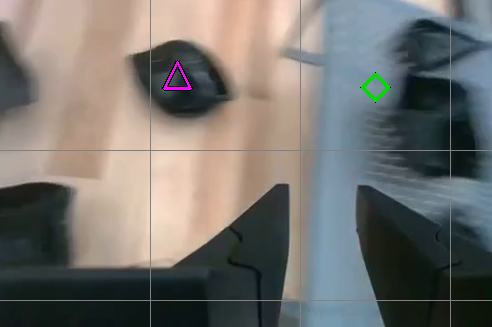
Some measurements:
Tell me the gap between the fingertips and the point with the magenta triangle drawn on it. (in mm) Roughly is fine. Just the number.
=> 291
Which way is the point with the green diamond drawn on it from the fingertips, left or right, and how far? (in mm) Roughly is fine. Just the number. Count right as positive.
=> +63
